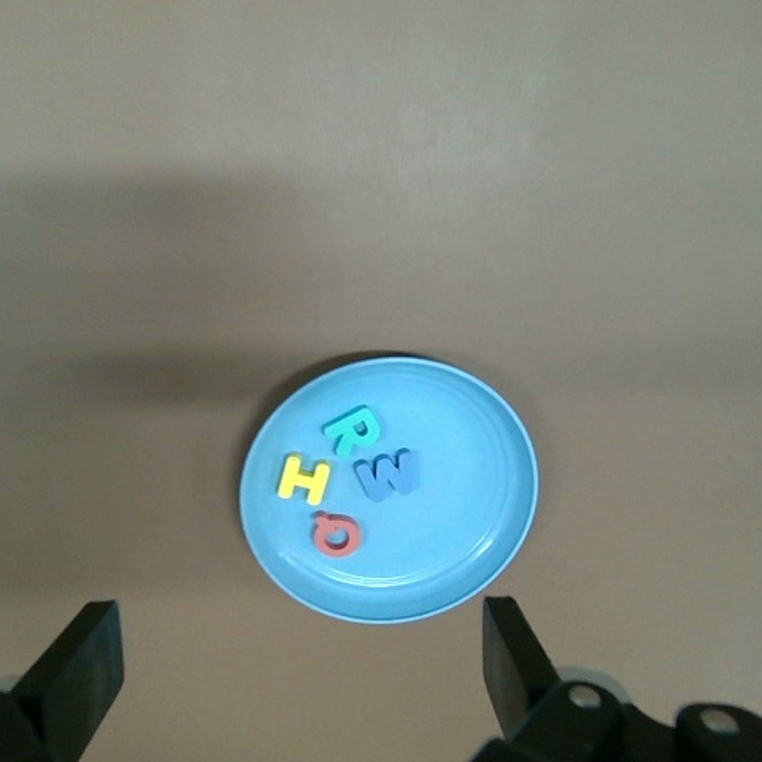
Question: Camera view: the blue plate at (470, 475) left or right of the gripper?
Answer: Right

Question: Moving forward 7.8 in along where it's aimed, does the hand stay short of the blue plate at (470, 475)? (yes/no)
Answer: Yes

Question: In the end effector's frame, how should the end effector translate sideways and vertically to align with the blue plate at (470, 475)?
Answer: Right 3.9 in / down 1.3 in

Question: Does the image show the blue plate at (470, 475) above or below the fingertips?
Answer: Above

